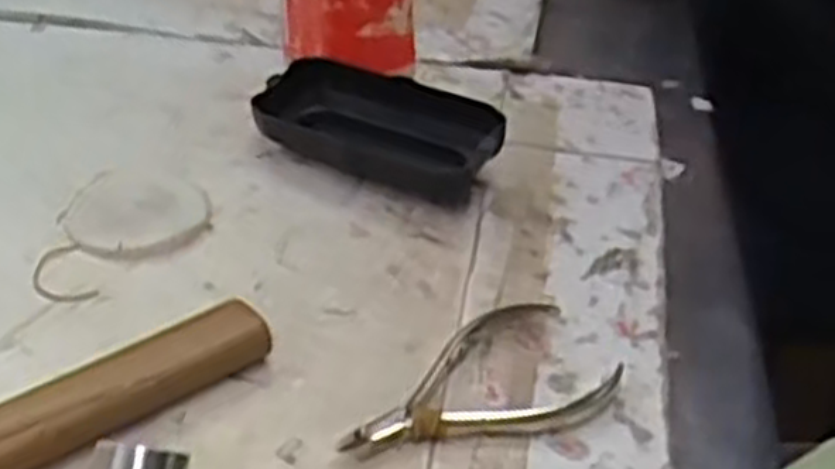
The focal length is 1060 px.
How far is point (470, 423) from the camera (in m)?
0.345
